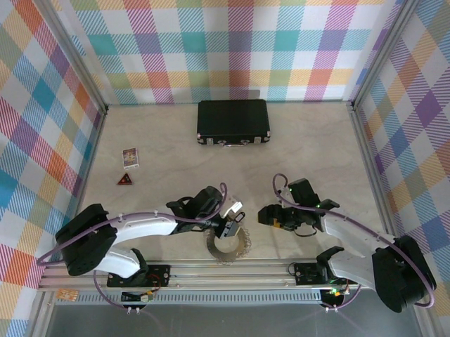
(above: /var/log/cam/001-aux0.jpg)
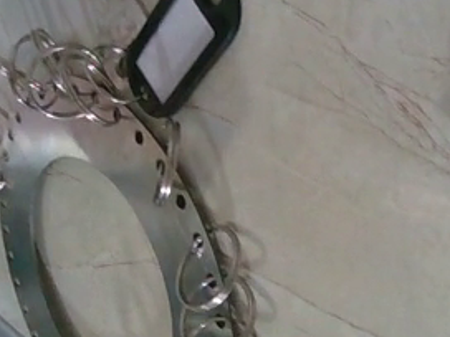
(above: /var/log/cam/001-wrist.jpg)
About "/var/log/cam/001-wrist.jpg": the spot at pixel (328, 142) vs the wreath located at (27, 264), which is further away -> the wreath located at (27, 264)
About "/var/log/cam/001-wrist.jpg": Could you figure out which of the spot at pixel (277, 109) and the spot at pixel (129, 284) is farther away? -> the spot at pixel (129, 284)
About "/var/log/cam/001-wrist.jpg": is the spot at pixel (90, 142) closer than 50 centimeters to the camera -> yes
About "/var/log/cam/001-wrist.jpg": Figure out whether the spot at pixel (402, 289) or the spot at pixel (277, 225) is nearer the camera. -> the spot at pixel (402, 289)
